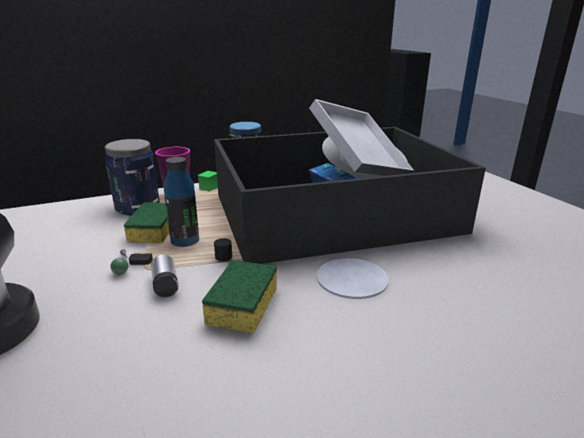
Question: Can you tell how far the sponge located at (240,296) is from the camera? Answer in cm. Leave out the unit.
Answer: 52.2

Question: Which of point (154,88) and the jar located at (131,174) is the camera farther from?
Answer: point (154,88)

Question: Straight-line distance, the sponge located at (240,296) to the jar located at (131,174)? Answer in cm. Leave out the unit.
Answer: 38.9

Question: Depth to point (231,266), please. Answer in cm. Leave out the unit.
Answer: 58.5

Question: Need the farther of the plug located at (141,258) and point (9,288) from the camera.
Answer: plug located at (141,258)

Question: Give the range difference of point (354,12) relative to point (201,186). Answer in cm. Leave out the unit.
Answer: 31.4

